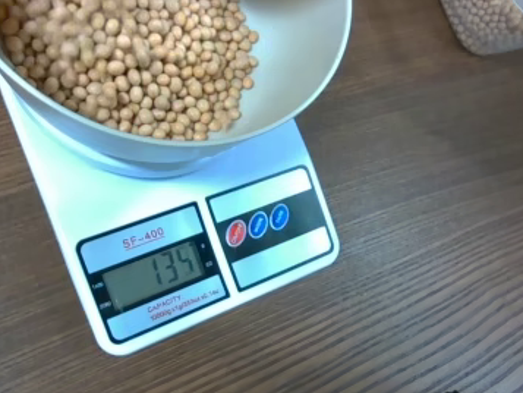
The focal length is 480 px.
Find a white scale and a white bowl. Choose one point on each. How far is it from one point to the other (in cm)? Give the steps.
White scale: at (191, 236), depth ~ 25.8 cm
White bowl: at (299, 12), depth ~ 23.9 cm
Difference across the image ~ 12.6 cm
Depth difference = 25.8 - 23.9 = 1.9 cm
Straight-line distance = sqrt(difference across the image**2 + depth difference**2) = sqrt(12.6**2 + 1.9**2) = 12.7 cm
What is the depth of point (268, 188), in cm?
27.5
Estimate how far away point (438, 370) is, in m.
0.31
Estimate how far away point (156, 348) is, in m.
0.26
